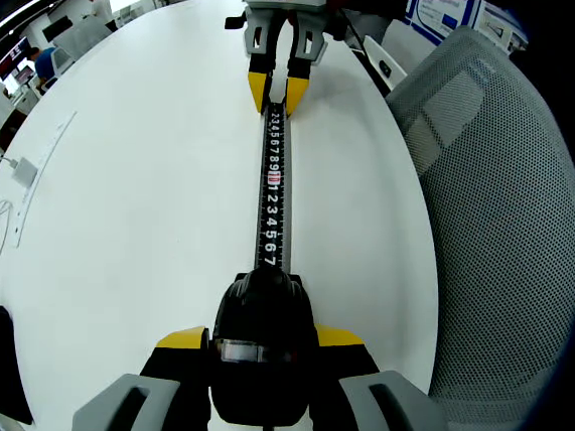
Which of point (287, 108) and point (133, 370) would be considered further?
point (287, 108)

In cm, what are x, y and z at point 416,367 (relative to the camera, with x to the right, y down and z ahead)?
(12.2, 13.6, 13.3)

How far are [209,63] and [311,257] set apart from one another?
0.347 metres

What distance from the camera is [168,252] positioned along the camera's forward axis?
0.160 m

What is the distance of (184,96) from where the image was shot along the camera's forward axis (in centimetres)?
24.2

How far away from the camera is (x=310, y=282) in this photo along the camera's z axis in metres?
0.160

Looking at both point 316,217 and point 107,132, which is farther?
point 107,132

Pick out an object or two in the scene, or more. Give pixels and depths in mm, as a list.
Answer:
- case [262, 341]: 73 mm

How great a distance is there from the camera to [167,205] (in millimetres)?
177

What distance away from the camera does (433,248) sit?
0.178 metres

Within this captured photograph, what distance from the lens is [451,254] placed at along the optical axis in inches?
7.14

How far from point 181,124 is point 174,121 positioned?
15 mm

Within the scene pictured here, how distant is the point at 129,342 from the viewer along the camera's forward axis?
124 mm

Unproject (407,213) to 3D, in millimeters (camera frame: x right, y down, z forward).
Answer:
(120, -2, 190)

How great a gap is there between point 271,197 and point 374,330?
0.466 feet

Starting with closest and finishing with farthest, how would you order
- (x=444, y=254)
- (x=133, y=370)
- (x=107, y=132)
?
(x=133, y=370) → (x=444, y=254) → (x=107, y=132)

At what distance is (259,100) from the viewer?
0.206 m

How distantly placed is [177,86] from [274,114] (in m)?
0.178
